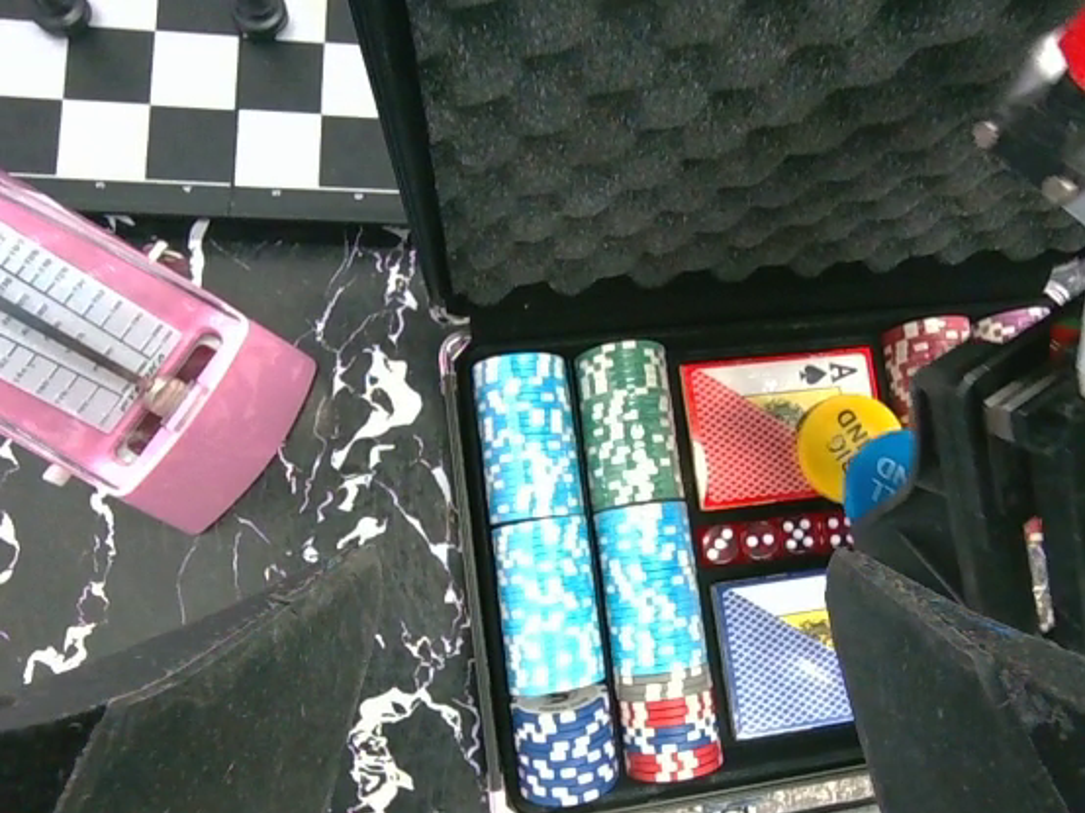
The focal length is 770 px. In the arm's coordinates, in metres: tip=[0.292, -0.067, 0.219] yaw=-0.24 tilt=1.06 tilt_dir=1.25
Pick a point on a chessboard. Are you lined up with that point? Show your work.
Chessboard: at (159, 112)
Where the gripper would land if it went straight down: (548, 593)
Error right in the image ≈ -0.173 m
Error up in the image ≈ 0.207 m
Image right, in the arm's axes = (cos(yaw), sin(yaw)) = (cos(-0.24), sin(-0.24)) = (0.971, -0.238)
Image up, in the arm's axes = (-sin(yaw), cos(yaw)) = (0.238, 0.971)
Move = error right × image right + error up × image up = -0.173 × (0.971, -0.238) + 0.207 × (0.238, 0.971) = (-0.119, 0.242) m
Goal = tip + move = (0.292, -0.067) + (-0.119, 0.242) = (0.173, 0.175) m
Length of the move = √((-0.119)² + 0.242²) = 0.270 m
Lined up (within 0.02 m)? 0.270 ≥ 0.02, so no
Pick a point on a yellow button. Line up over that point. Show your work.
Yellow button: at (843, 422)
Where the gripper would land if it went straight down: (548, 593)
Error right in the image ≈ 0.131 m
Error up in the image ≈ 0.076 m
Image right, in the arm's axes = (cos(yaw), sin(yaw)) = (cos(-0.24), sin(-0.24)) = (0.971, -0.238)
Image up, in the arm's axes = (-sin(yaw), cos(yaw)) = (0.238, 0.971)
Move = error right × image right + error up × image up = 0.131 × (0.971, -0.238) + 0.076 × (0.238, 0.971) = (0.145, 0.043) m
Goal = tip + move = (0.292, -0.067) + (0.145, 0.043) = (0.437, -0.024) m
Length of the move = √(0.145² + 0.043²) = 0.151 m
Lined up already (within 0.02 m)? 0.151 ≥ 0.02, so no
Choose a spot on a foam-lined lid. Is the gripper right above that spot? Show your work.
Foam-lined lid: at (655, 142)
Where the gripper would land if it went straight down: (548, 593)
Error right in the image ≈ 0.022 m
Error up in the image ≈ 0.131 m
Image right, in the arm's axes = (cos(yaw), sin(yaw)) = (cos(-0.24), sin(-0.24)) = (0.971, -0.238)
Image up, in the arm's axes = (-sin(yaw), cos(yaw)) = (0.238, 0.971)
Move = error right × image right + error up × image up = 0.022 × (0.971, -0.238) + 0.131 × (0.238, 0.971) = (0.053, 0.122) m
Goal = tip + move = (0.292, -0.067) + (0.053, 0.122) = (0.345, 0.055) m
Length of the move = √(0.053² + 0.122²) = 0.133 m
Lined up (within 0.02 m)? 0.133 ≥ 0.02, so no
